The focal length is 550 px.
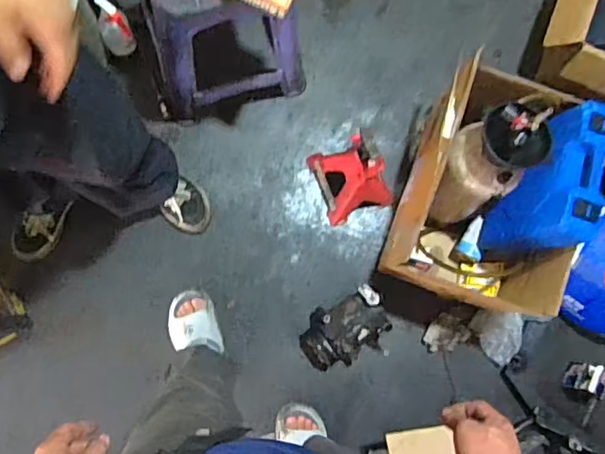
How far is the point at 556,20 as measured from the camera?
1.507 meters

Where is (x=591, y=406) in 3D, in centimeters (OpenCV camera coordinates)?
(78.8, 49.7, 154.4)

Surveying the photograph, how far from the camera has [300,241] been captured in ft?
4.991

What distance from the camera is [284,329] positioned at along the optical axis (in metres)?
1.497

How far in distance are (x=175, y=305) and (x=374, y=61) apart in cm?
88.6

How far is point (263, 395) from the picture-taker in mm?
1461

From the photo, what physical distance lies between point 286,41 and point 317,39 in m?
0.301

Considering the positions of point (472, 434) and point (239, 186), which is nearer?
point (472, 434)

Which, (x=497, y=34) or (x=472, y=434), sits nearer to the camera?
(x=472, y=434)

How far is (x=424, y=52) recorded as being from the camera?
1.634 meters

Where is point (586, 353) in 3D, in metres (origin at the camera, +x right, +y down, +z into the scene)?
(0.755, 0.342, 1.512)

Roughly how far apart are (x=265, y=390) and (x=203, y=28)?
0.915 meters

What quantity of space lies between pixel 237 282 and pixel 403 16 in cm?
91.1

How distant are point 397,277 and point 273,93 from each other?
60.5 centimetres

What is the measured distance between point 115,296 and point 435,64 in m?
1.107

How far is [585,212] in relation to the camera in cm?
119.1

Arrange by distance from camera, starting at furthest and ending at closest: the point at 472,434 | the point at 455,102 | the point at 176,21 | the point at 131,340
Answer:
1. the point at 131,340
2. the point at 455,102
3. the point at 176,21
4. the point at 472,434

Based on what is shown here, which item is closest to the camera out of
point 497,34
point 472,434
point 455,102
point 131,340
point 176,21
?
point 472,434

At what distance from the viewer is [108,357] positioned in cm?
144.0

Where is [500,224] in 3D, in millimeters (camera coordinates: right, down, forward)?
(478, -2, 1382)

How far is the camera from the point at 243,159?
1.547 meters

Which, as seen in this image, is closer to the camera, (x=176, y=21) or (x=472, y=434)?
(x=472, y=434)

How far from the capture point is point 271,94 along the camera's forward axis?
153.1 centimetres
